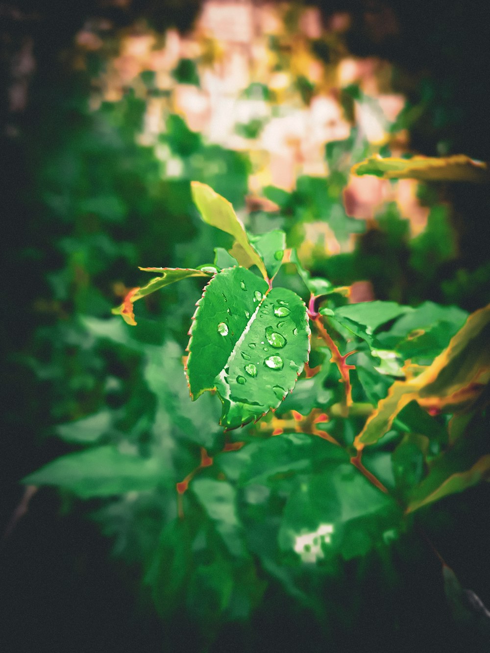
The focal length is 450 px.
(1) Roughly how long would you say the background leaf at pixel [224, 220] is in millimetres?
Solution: 38 mm
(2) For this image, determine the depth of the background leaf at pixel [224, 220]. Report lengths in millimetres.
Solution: 138 mm
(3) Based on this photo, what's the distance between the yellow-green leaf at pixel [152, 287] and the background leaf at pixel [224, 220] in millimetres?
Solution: 32 mm
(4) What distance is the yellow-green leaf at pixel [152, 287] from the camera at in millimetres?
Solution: 126 mm
